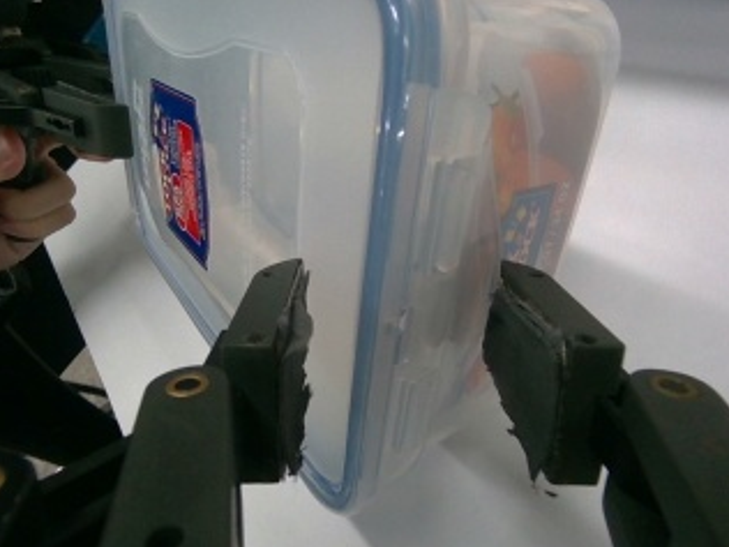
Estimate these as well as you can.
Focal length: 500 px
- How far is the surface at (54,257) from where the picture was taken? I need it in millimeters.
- The depth is 401 mm.
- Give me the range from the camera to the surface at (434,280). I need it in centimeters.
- Roughly 9.1 cm.
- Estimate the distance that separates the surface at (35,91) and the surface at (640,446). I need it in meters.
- Straight line: 0.252 m.
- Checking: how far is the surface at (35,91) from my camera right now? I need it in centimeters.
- The depth is 21.2 cm.
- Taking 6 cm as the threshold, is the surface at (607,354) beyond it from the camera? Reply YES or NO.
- YES
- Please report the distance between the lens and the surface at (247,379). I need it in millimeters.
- 72 mm, roughly.
